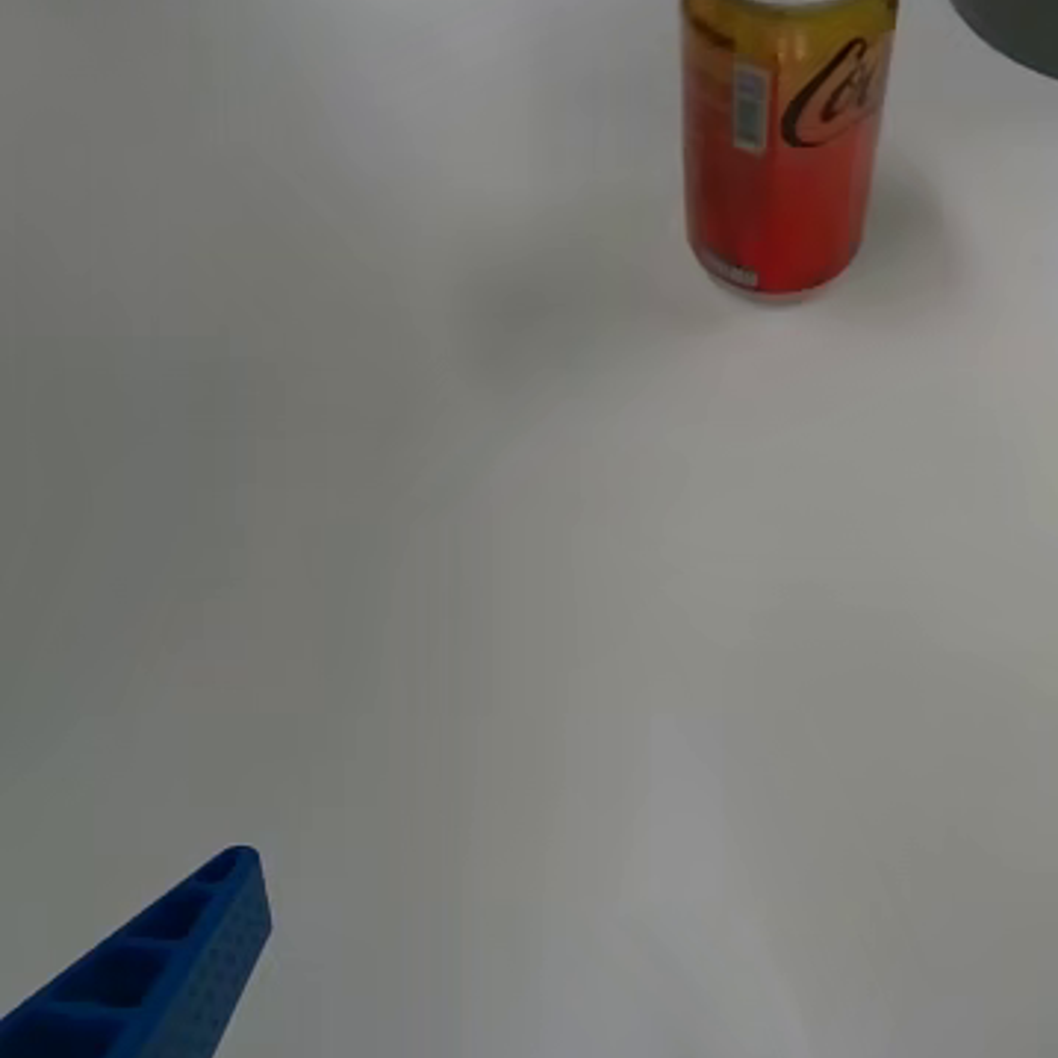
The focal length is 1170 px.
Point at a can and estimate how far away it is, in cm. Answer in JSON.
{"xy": [791, 95], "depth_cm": 34.0}
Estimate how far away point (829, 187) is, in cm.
37.7
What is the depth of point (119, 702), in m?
0.334
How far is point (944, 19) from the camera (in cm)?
50.8
